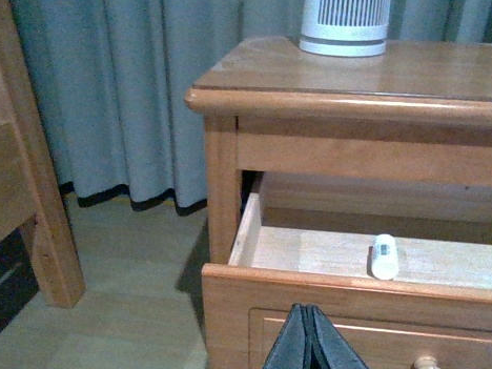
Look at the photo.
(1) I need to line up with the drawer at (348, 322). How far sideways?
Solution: 5.9 cm to the right.
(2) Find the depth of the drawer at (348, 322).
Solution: 33.6 cm.
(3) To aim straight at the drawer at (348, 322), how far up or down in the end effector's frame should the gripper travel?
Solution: 16.1 cm down.
